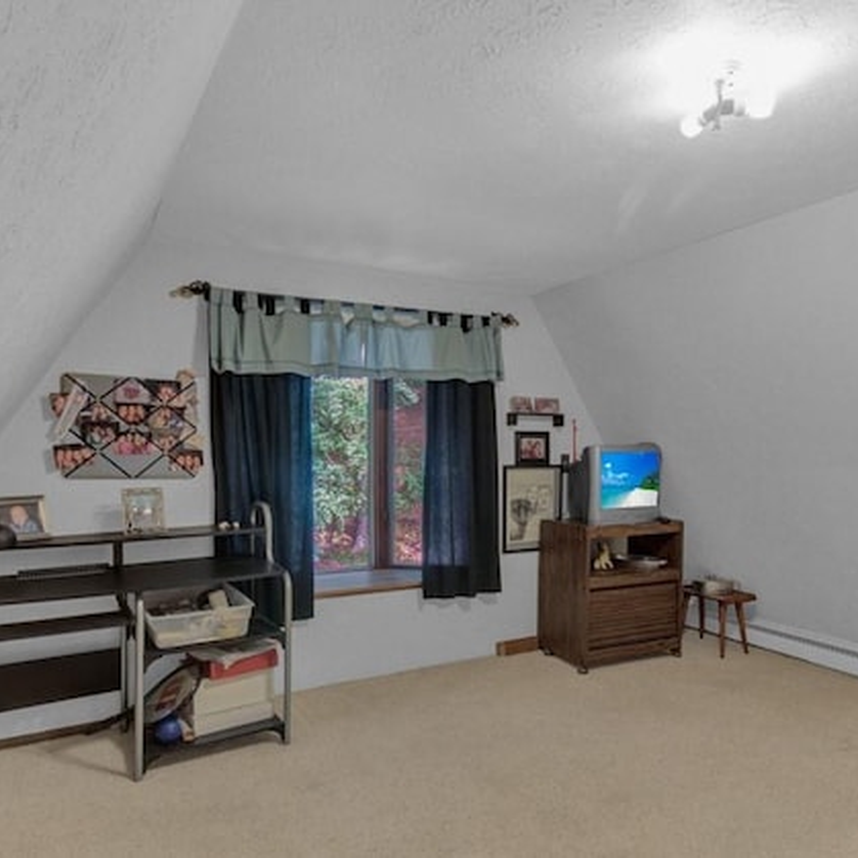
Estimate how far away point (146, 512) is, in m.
3.082
